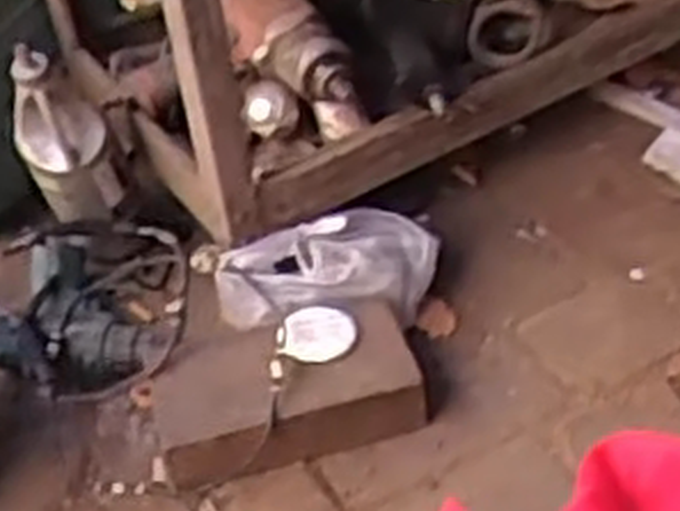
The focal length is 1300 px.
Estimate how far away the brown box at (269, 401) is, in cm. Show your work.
Edges: (151, 426), (415, 355)
True size: about 24.2 cm
Size in pixels = sqrt((415 - 151)^2 + (426 - 355)^2) = 273 px
Distance = focal length * true size / size in pixels = 1300 * 24.2 / 273 = 115.2 cm
